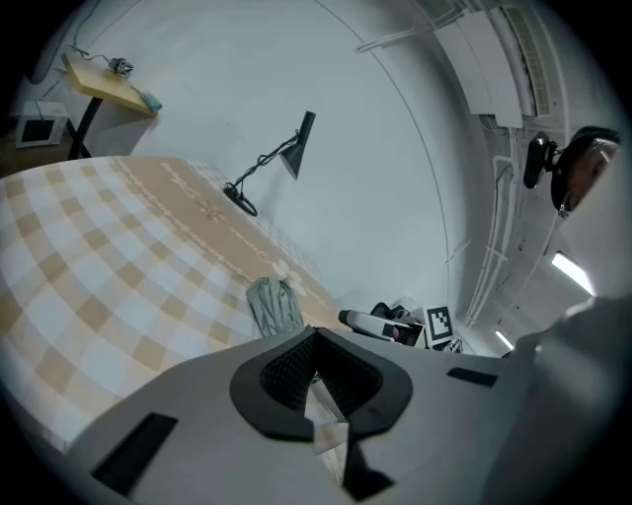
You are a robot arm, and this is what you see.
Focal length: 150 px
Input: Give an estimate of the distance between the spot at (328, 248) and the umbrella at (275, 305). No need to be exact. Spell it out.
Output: Three feet.
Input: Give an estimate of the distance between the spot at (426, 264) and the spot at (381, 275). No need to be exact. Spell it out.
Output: Two feet.
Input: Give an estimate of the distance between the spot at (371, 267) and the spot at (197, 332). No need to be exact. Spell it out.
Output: Five feet.
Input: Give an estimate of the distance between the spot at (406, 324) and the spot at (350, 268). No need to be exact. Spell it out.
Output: Four feet.
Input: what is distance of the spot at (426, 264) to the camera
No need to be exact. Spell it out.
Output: Five feet.
